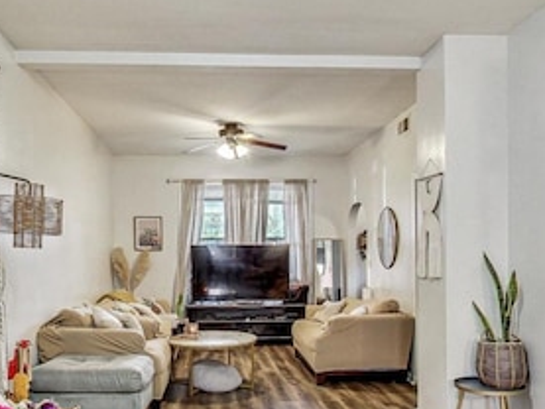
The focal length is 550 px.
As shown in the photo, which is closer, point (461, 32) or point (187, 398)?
point (461, 32)

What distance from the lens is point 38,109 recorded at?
14.6 ft

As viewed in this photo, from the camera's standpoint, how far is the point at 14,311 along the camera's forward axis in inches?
144

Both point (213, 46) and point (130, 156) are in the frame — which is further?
point (130, 156)

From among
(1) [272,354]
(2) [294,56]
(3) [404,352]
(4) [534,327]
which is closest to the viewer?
(4) [534,327]

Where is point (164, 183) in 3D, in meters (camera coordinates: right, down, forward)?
(-1.58, -0.25, 7.98)

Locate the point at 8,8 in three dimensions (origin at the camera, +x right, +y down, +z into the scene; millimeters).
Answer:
(-1566, -1129, 3356)

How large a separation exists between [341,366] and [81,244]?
9.81ft

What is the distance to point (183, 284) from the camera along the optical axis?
7.68 meters

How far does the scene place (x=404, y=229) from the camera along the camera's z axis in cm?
597

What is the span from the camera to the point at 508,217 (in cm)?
379

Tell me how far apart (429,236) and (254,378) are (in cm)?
253

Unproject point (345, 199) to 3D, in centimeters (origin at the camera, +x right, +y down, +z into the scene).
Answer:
(104, -2, 821)

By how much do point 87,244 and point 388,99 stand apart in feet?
11.5

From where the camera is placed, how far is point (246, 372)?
520 cm

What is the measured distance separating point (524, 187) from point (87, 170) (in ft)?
14.6

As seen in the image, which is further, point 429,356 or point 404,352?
point 404,352

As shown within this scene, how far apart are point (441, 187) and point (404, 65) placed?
1018 millimetres

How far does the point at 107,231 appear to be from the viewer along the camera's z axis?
7224mm

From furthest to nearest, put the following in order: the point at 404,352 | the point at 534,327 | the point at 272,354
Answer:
the point at 272,354 > the point at 404,352 > the point at 534,327

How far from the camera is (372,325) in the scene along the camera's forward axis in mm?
5394

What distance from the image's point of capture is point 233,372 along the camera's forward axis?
194 inches

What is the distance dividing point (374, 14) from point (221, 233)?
4854mm
